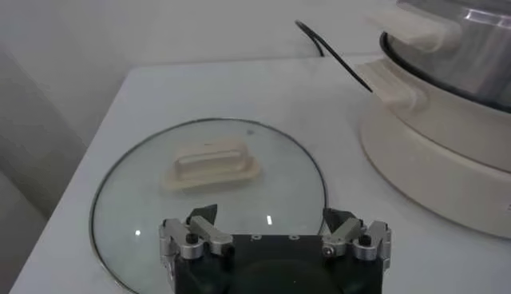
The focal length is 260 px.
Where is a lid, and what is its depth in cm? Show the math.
Location: (272, 203)
Endpoints: (92, 241), (309, 154)
Size in the image = √((309 - 92)² + (241 - 154)²) = 234 px
True size ≈ 28.0 cm
Distance = focal length · true size / size in the image = 260 · 28.0 / 234 = 31.1 cm
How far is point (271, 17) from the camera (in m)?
0.56
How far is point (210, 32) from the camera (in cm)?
56.4
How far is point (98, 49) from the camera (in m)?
0.55
